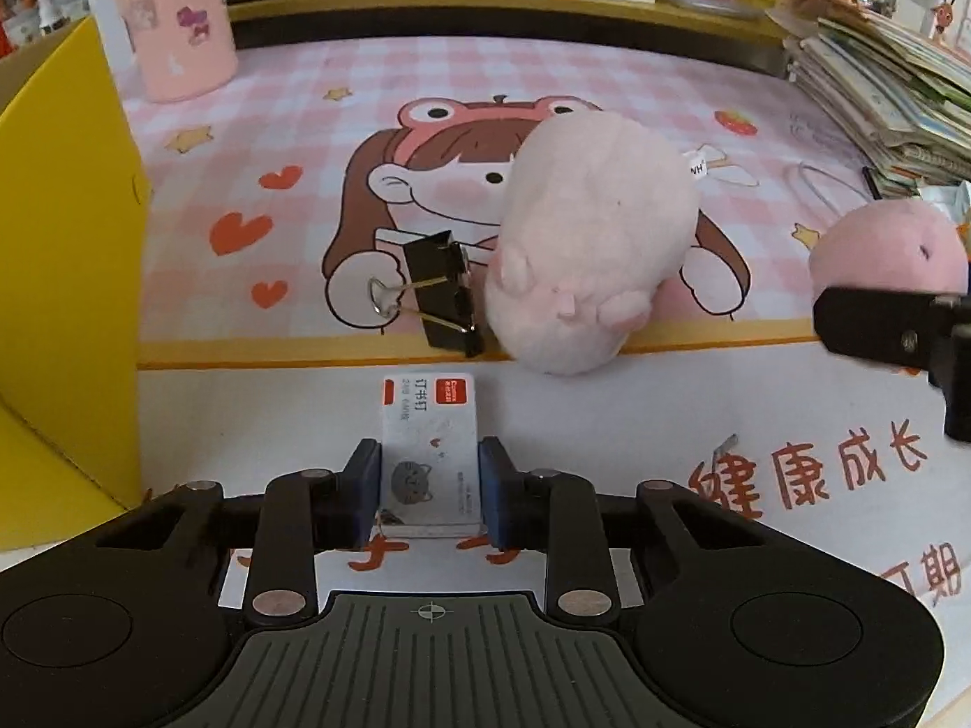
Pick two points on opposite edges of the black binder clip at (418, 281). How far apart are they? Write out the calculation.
True span ~ 4.0 cm
Edge pixels: (411, 242), (431, 345)
Span in pixels = sqrt((431 - 411)**2 + (345 - 242)**2) = 105 px
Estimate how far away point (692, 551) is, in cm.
6.8
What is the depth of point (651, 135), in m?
0.176
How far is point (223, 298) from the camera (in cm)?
22.0
